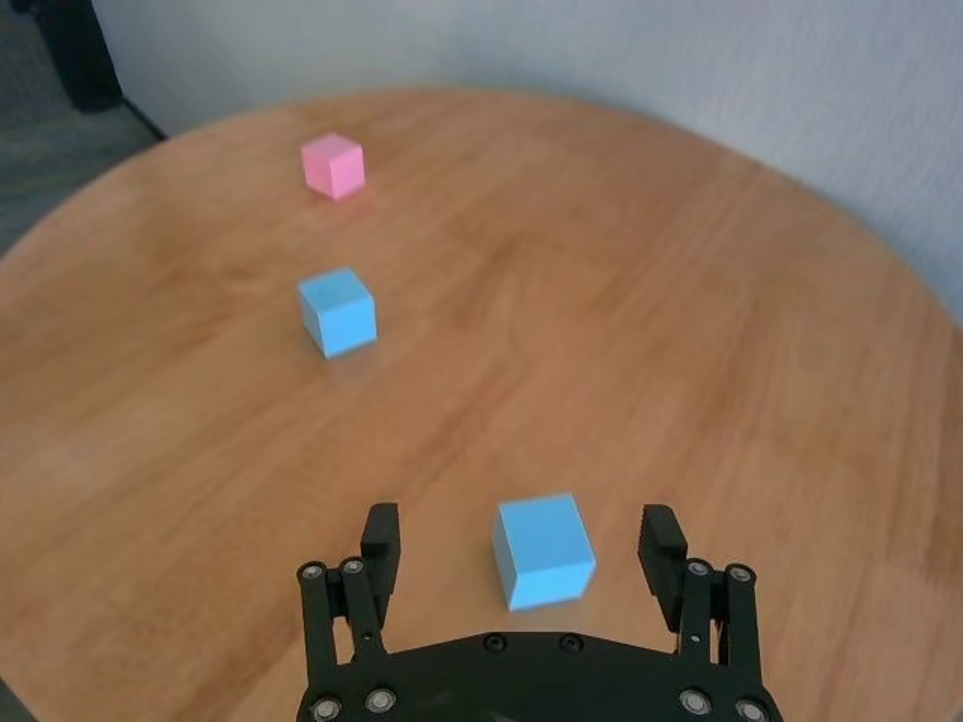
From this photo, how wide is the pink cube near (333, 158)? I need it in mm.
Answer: 43 mm
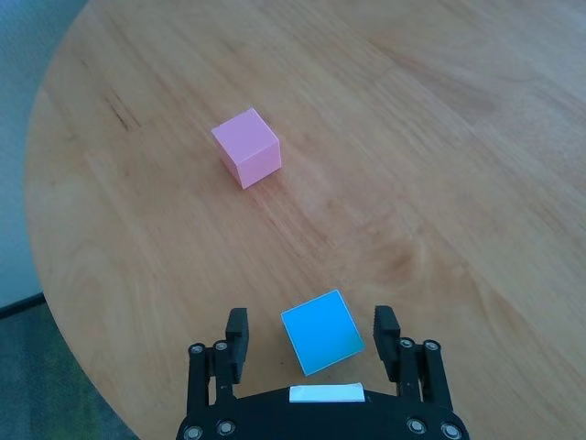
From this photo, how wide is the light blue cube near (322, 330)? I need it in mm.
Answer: 30 mm
